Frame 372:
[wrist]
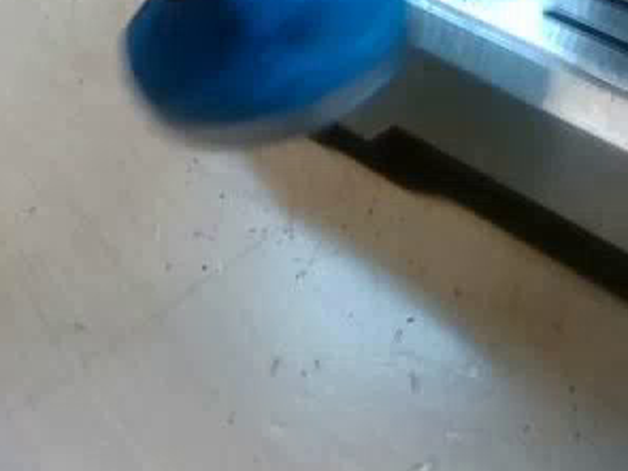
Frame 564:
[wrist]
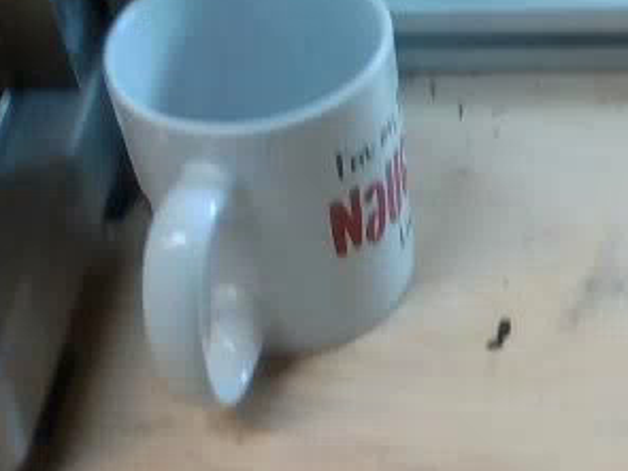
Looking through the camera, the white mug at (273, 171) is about 35.3 centimeters away.
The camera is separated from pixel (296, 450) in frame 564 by 38.4 centimeters.
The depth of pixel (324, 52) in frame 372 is 21.0 centimeters.
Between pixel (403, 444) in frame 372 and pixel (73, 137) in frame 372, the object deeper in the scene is pixel (73, 137) in frame 372.
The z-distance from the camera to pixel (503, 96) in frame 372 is 33.5 centimeters.
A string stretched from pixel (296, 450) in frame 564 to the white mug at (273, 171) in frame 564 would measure 8.7 centimeters.
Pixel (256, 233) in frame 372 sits 38.3 centimeters from the camera.
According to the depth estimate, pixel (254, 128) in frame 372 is 21.4 centimeters from the camera.
